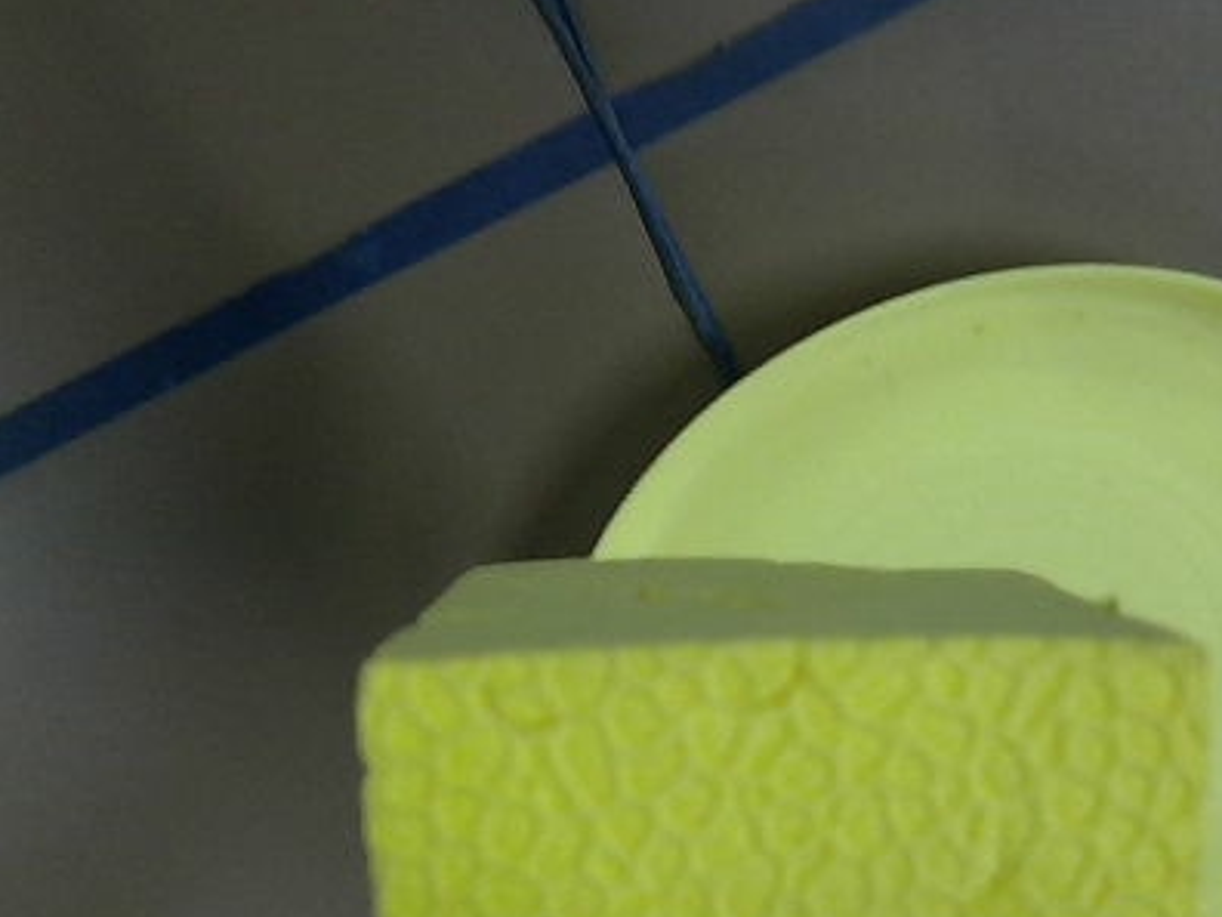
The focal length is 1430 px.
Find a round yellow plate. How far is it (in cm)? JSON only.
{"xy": [1171, 446], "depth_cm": 27.3}
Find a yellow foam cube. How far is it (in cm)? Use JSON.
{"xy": [785, 872], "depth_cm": 10.8}
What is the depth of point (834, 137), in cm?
25.6
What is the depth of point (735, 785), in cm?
10.6
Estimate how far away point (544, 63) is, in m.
0.251
